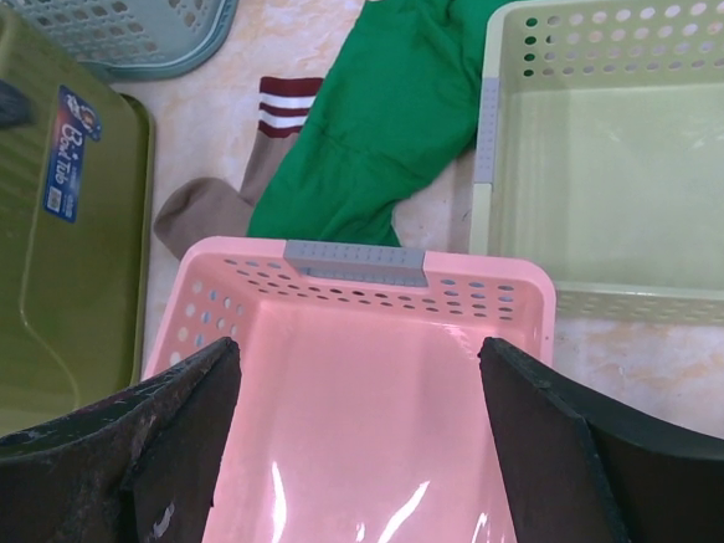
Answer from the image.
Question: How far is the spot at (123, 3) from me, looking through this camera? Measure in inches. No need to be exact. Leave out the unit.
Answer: 18

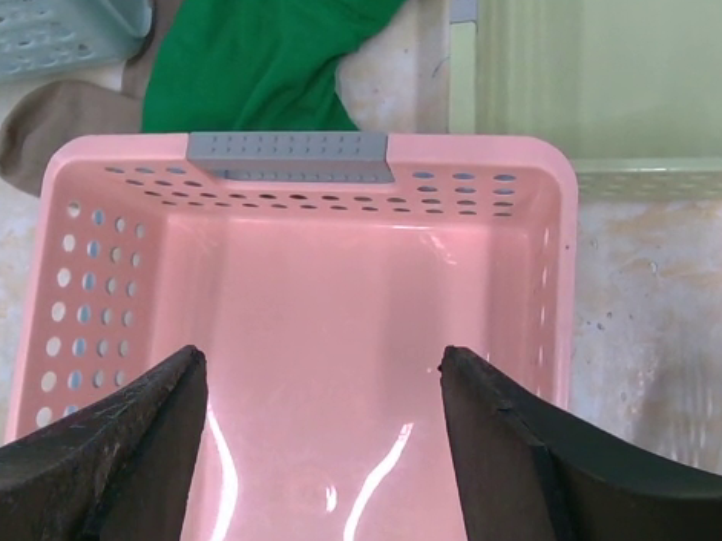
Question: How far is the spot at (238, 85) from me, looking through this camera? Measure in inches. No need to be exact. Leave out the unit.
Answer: 13

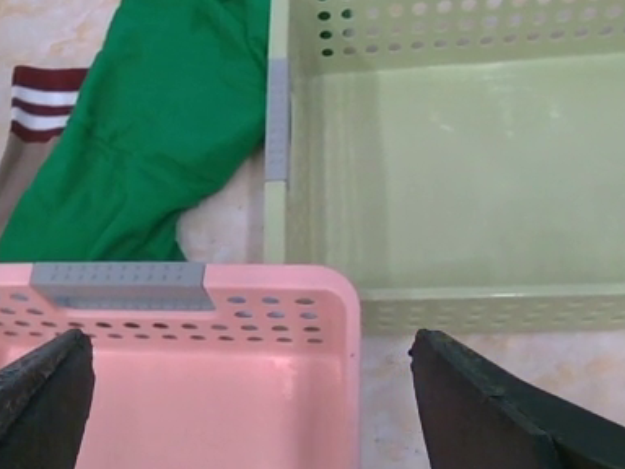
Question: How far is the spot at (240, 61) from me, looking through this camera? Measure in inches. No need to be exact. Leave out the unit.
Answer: 16

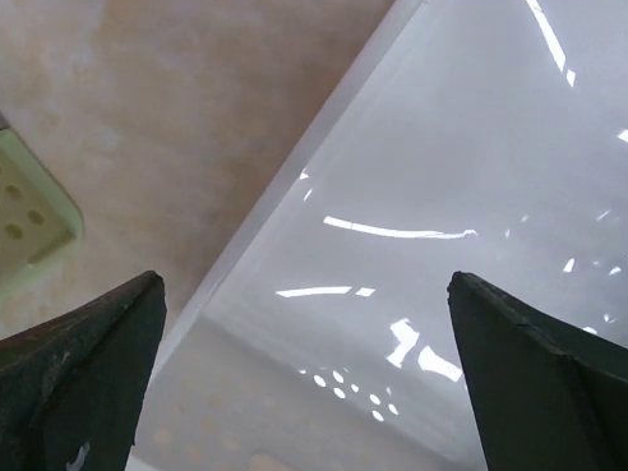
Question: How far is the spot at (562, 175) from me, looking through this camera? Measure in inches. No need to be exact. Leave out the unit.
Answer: 9

